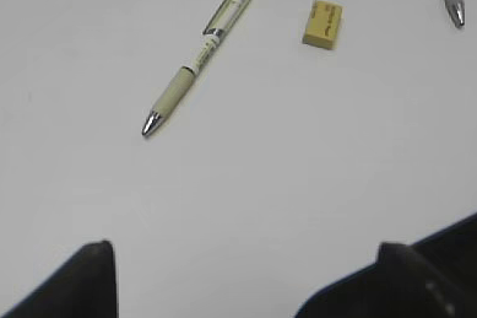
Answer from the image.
If the camera were level and pointing due north, would the eraser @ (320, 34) be toward the east or west? Return JSON.
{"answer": "east"}
Would the eraser be right of centre in a horizontally flipped copy of this image? Return JSON.
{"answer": "no"}
